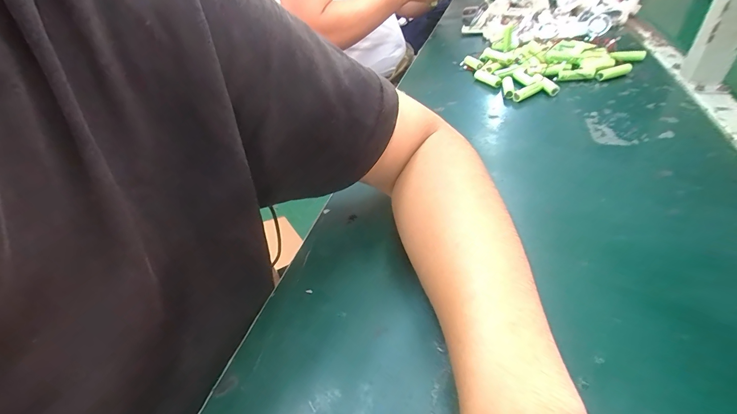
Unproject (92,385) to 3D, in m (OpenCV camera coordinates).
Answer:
(-0.161, 0.104, 0.198)

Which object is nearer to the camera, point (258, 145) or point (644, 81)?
point (258, 145)

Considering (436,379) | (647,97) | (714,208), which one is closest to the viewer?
(436,379)

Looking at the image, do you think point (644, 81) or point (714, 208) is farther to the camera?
point (644, 81)

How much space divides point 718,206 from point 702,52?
0.332m

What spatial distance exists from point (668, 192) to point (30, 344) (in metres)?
0.479

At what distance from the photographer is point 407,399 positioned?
0.679 feet

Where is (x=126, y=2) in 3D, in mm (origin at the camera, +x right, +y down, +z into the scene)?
(-116, -98, 163)

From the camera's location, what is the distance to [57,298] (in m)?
0.170

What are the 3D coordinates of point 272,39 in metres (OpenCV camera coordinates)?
(-0.058, -0.101, 0.206)

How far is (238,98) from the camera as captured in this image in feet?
0.674

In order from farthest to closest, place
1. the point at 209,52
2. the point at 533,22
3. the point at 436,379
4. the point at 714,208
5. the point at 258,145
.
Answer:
the point at 533,22 > the point at 714,208 > the point at 258,145 > the point at 436,379 > the point at 209,52

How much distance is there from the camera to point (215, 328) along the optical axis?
0.850 ft

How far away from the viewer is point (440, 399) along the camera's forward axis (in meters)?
0.203

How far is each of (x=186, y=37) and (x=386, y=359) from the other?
8.87 inches

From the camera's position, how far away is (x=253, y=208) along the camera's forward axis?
23.9 centimetres

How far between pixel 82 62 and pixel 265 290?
19.1 centimetres

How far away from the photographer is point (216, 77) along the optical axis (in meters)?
0.189

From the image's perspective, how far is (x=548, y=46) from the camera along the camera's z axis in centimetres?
55.7

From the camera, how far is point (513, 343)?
0.549 feet

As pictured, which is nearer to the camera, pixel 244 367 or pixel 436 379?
pixel 436 379

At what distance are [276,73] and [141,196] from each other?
107 millimetres

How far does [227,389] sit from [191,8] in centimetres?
22.9
